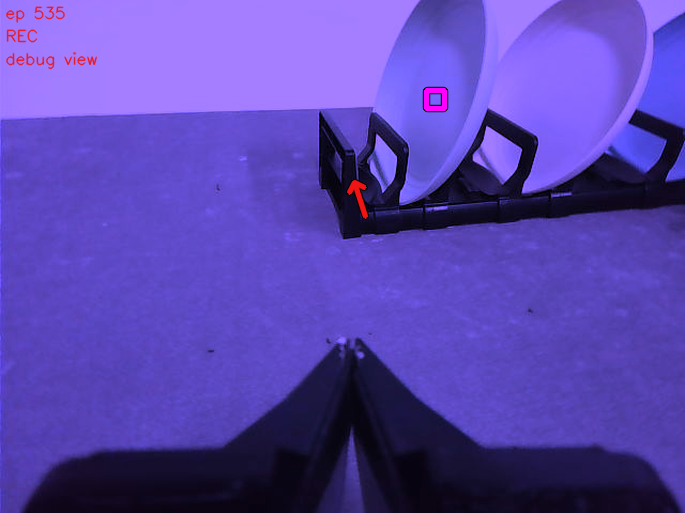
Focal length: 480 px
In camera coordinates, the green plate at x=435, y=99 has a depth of 454 mm.
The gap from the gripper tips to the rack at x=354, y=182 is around 280 mm.
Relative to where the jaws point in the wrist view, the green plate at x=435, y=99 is 52 mm up.
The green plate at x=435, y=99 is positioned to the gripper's right.
